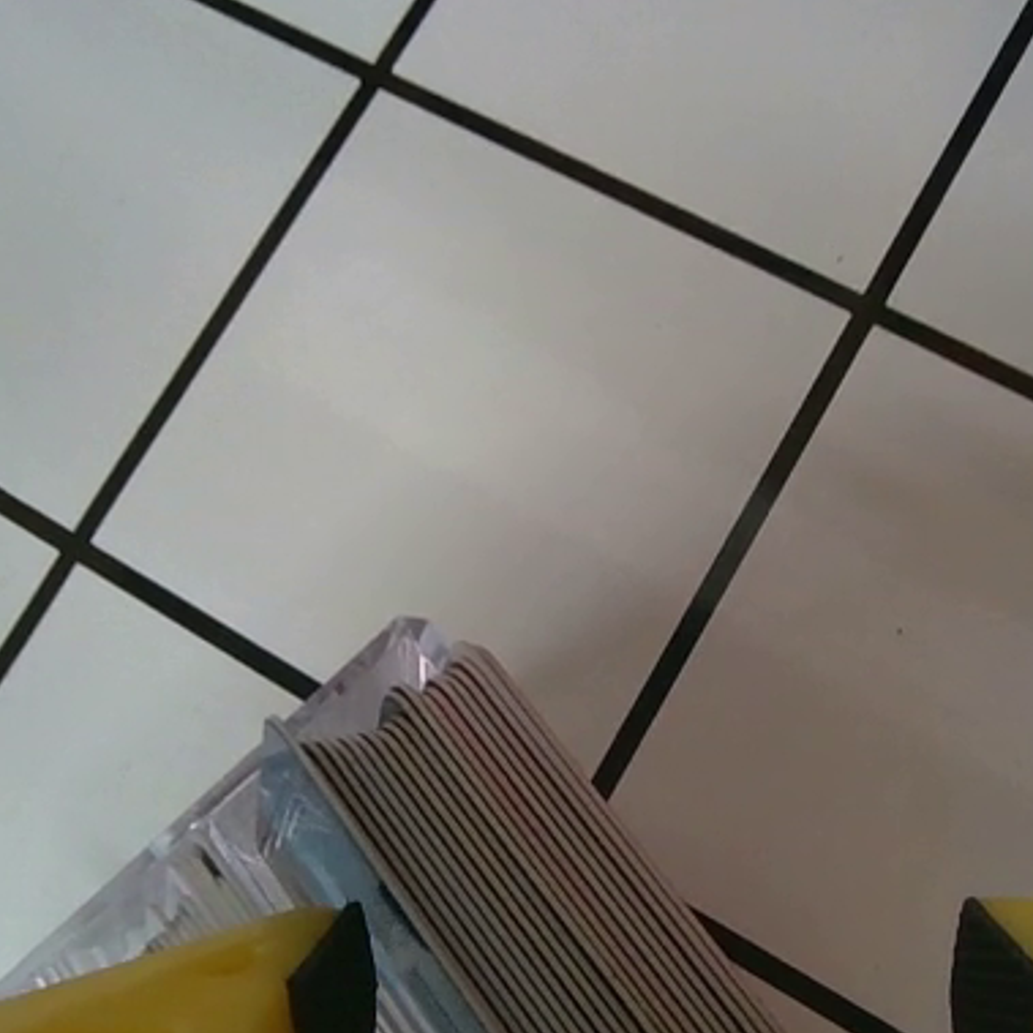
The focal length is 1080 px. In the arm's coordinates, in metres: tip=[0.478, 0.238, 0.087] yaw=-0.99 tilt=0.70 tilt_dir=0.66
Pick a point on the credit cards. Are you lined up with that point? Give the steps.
Credit cards: at (584, 960)
Spot straight below the gripper: (660, 962)
Offset right in the picture ~ -0.006 m
Offset up in the picture ~ 0.002 m
Picture right, in the arm's axes = (cos(yaw), sin(yaw)) = (cos(-0.99), sin(-0.99)) = (0.549, -0.836)
Picture up, in the arm's axes = (-sin(yaw), cos(yaw)) = (0.836, 0.549)
Move = offset right * picture right + offset up * picture up = -0.006 * (0.549, -0.836) + 0.002 * (0.836, 0.549) = (-0.002, 0.006) m
New position = tip + move = (0.478, 0.238) + (-0.002, 0.006) = (0.476, 0.244) m
Distance to move = sqrt((-0.002)**2 + 0.006**2) = 0.006 m
Lined up (within 0.02 m)? 0.006 < 0.02, so yes
